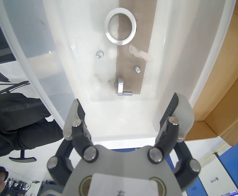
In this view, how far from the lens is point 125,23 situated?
141 mm

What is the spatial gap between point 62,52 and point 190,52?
23.2 cm

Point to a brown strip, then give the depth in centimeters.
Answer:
(146, 27), 14.8 centimeters

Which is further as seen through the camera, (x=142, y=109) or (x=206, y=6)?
(x=142, y=109)

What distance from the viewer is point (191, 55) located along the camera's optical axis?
152 mm

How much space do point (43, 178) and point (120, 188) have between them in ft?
16.329

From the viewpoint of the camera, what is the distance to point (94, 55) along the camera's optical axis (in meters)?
0.165

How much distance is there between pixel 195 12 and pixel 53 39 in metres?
0.243

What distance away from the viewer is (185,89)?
0.158 meters

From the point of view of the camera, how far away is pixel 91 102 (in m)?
0.228

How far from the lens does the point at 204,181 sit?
9.040 feet

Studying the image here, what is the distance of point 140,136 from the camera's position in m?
0.162

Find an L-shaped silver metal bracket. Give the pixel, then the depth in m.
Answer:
(120, 87), 0.191 m

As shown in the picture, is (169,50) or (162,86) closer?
(169,50)

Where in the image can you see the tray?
(27, 61)

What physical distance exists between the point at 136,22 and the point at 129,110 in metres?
0.202

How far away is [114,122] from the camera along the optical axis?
0.281 meters

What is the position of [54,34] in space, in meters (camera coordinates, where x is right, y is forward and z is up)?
(-0.114, 0.138, 0.100)

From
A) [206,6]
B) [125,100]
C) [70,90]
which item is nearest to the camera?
[206,6]

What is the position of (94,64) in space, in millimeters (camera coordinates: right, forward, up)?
(-55, 175, 58)

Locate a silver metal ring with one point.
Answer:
(120, 42)
